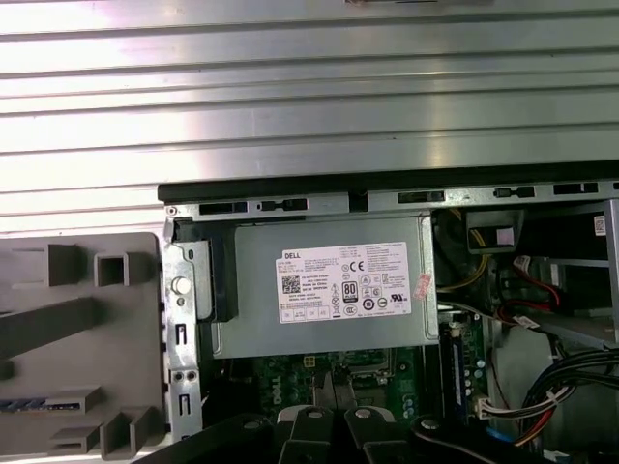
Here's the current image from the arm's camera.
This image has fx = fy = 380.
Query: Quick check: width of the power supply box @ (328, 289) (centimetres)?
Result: I'd put it at 7.6 centimetres.
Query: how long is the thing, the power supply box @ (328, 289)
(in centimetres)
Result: Around 11.4 centimetres long.
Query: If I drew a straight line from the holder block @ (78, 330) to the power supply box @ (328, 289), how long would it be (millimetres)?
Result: I get 262 millimetres.
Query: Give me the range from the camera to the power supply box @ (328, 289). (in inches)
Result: It's about 8.8 inches away.
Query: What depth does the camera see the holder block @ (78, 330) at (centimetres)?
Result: Depth: 34.9 centimetres.
